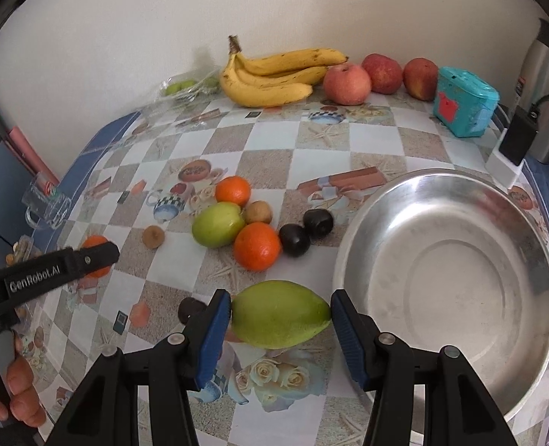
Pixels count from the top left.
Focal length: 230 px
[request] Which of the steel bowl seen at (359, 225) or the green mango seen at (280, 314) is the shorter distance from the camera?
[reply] the green mango
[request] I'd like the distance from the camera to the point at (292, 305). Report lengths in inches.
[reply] approx. 4 inches
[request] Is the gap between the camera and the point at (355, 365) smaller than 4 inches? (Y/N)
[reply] Y
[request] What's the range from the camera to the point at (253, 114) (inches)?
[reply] approx. 13 inches
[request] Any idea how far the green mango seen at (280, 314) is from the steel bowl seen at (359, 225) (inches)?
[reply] approx. 4 inches
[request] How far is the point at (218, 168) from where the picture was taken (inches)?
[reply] approx. 11 inches
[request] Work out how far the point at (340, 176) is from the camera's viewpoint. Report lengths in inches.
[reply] approx. 9 inches
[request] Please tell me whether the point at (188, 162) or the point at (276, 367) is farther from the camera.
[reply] the point at (188, 162)
